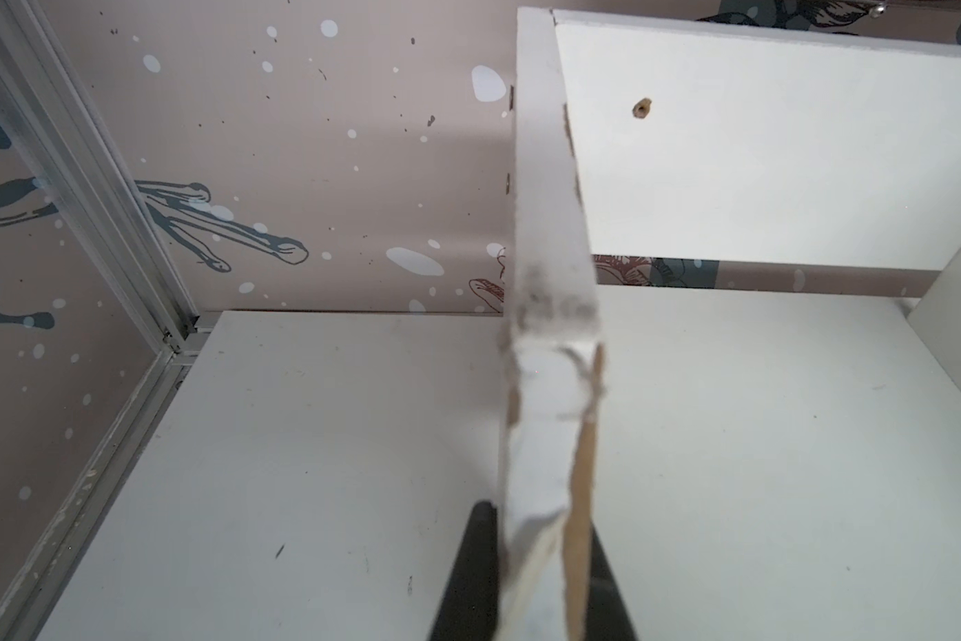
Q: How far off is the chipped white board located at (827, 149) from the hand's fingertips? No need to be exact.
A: about 15 centimeters
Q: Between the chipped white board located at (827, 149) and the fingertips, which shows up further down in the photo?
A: the fingertips
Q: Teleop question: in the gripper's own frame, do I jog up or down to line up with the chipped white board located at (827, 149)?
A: up
